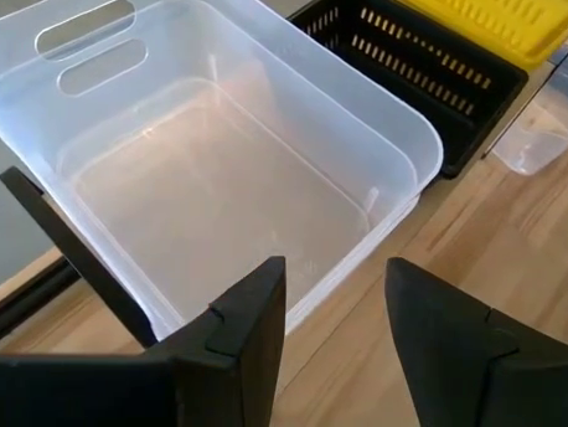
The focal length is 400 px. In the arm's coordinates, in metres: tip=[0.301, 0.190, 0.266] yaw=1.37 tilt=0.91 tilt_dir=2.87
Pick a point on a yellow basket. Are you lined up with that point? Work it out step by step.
Yellow basket: pixel (517, 15)
Spot straight below the gripper: (291, 401)
Error right in the picture ≈ 0.149 m
Error up in the picture ≈ 0.229 m
Picture right, in the arm's axes = (cos(yaw), sin(yaw)) = (cos(1.37), sin(1.37)) = (0.199, 0.980)
Picture up, in the arm's axes = (-sin(yaw), cos(yaw)) = (-0.980, 0.199)
Move = error right · picture right + error up · picture up = 0.149 · (0.199, 0.980) + 0.229 · (-0.980, 0.199) = (-0.195, 0.192) m
New position = tip + move = (0.301, 0.190) + (-0.195, 0.192) = (0.106, 0.382) m
Distance to move = √((-0.195)² + 0.192²) = 0.274 m
Lined up (within 0.02 m)? 0.274 ≥ 0.02, so no
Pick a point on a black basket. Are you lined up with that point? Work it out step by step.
Black basket: pixel (440, 72)
Spot straight below the gripper: (291, 401)
Error right in the picture ≈ 0.103 m
Error up in the picture ≈ 0.212 m
Picture right, in the arm's axes = (cos(yaw), sin(yaw)) = (cos(1.37), sin(1.37)) = (0.199, 0.980)
Picture up, in the arm's axes = (-sin(yaw), cos(yaw)) = (-0.980, 0.199)
Move = error right · picture right + error up · picture up = 0.103 · (0.199, 0.980) + 0.212 · (-0.980, 0.199) = (-0.187, 0.143) m
New position = tip + move = (0.301, 0.190) + (-0.187, 0.143) = (0.114, 0.333) m
Distance to move = √((-0.187)² + 0.143²) = 0.235 m
Lined up (within 0.02 m)? 0.235 ≥ 0.02, so no
